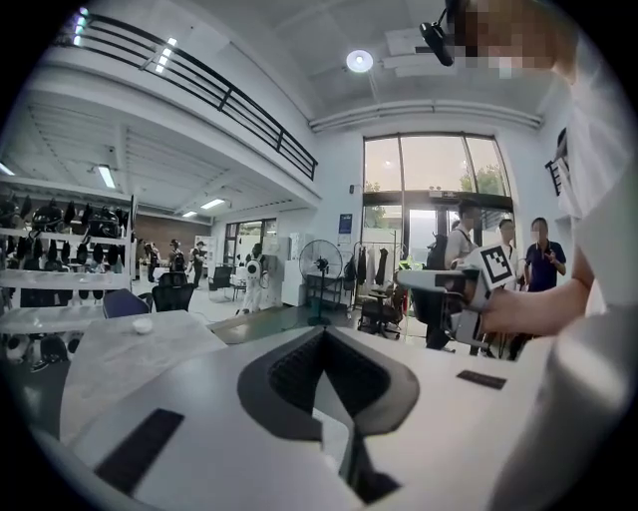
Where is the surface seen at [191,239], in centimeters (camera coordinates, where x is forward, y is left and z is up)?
(456.9, 477.2, 54.6)

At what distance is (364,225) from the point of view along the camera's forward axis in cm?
335.9

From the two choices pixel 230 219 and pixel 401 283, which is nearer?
pixel 401 283

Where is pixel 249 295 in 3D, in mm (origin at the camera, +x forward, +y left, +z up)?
(3144, 1604, -949)

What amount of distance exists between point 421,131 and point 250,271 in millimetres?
5478

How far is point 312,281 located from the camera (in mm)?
3405

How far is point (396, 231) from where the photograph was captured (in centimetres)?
306.1

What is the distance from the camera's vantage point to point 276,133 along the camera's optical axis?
239.6 centimetres

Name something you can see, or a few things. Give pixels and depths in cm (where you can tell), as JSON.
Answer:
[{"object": "grey marbled table", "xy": [120, 358]}, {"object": "standing fan", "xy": [320, 258], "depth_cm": 245.4}]

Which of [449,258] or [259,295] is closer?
[449,258]

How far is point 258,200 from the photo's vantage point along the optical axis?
3932 millimetres

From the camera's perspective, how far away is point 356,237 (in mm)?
3228

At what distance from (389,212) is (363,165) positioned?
1345 mm

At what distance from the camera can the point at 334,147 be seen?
11.654 feet

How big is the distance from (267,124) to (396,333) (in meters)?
4.204

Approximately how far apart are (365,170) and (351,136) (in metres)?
1.088

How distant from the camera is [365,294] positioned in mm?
3120

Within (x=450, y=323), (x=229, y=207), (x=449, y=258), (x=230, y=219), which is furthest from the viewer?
(x=230, y=219)
